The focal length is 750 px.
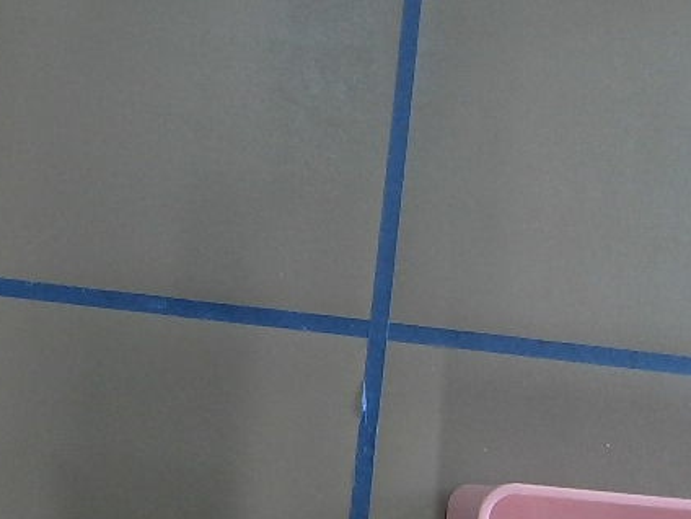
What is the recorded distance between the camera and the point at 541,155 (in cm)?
43.5

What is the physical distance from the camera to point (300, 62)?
1.433 ft

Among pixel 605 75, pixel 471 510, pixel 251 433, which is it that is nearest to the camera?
pixel 471 510

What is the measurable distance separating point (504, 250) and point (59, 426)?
0.847 ft

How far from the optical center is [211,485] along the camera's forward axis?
0.39 meters

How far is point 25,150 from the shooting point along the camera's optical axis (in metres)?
0.41

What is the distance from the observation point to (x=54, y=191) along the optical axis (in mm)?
412

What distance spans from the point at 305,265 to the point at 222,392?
82mm

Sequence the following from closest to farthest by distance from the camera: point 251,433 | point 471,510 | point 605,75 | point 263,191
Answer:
point 471,510 < point 251,433 < point 263,191 < point 605,75

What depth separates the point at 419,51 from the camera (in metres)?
0.44

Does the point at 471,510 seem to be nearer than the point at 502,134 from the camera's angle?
Yes

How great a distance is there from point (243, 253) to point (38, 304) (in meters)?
0.12

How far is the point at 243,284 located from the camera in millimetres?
408

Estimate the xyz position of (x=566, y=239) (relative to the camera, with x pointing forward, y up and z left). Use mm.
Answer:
(426, 11, -121)

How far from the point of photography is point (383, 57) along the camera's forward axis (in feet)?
1.45

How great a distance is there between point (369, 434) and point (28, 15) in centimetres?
30.6

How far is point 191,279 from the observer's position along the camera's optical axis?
0.41 m

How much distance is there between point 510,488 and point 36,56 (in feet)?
1.13

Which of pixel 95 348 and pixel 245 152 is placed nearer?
pixel 95 348

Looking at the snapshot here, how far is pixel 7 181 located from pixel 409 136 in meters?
0.23

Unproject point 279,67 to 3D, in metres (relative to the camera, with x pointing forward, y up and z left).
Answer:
(0.435, 0.109, 0.038)

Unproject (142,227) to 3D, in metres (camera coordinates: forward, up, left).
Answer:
(0.411, 0.018, 0.112)

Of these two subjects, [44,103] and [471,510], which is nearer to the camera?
[471,510]
